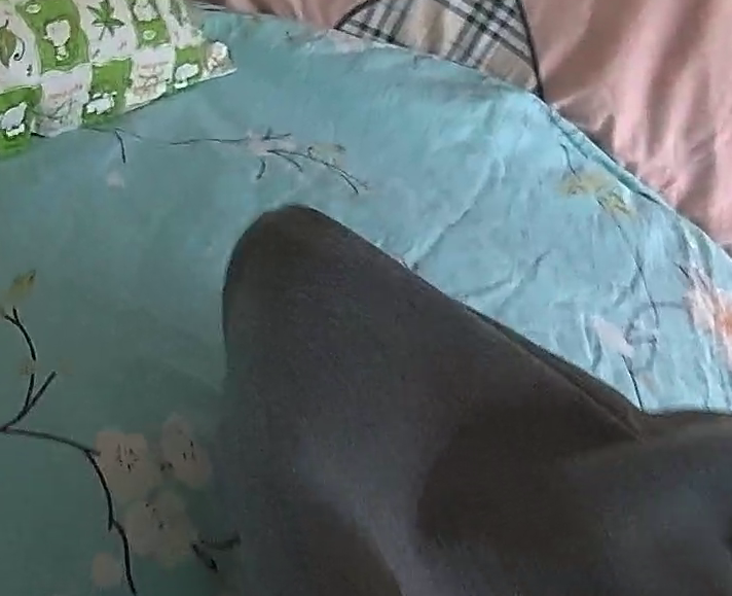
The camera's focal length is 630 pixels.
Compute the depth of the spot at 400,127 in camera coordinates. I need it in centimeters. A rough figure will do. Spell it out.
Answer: Forty-five centimetres.
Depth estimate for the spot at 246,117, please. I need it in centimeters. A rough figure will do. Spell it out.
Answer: Forty-one centimetres.
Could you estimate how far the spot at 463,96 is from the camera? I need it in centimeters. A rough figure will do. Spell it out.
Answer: Forty-seven centimetres.
